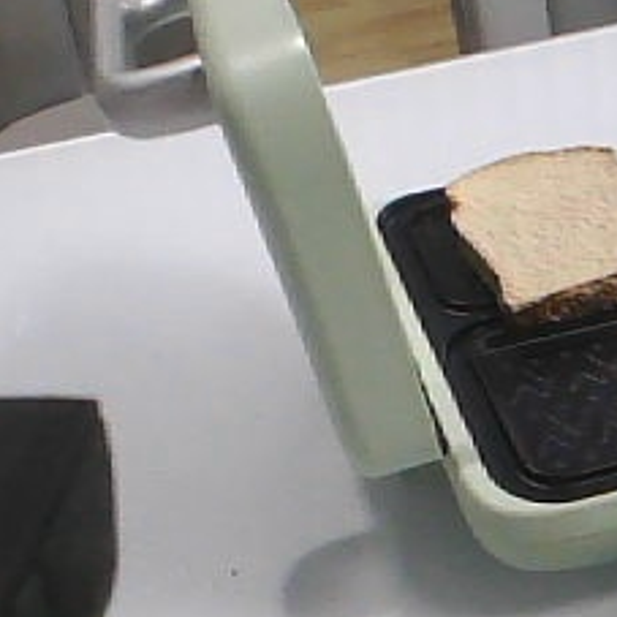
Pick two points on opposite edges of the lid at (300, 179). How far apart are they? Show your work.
Actual size: about 2.9 cm
Edge pixels: (251, 198), (346, 163)
Apparent size = sqrt((346 - 251)^2 + (198 - 163)^2) = 101 px
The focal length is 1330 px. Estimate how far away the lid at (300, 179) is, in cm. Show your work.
Distance from the camera = focal length * actual size / apparent size = 1330 * 2.9 / 101 = 38.2 cm
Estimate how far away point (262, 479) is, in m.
0.585
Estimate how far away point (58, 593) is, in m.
0.093
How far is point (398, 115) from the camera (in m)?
0.916
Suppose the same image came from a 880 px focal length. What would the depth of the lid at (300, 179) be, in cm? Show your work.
Distance from the camera = focal length * actual size / apparent size = 880 * 2.9 / 101 = 25.3 cm
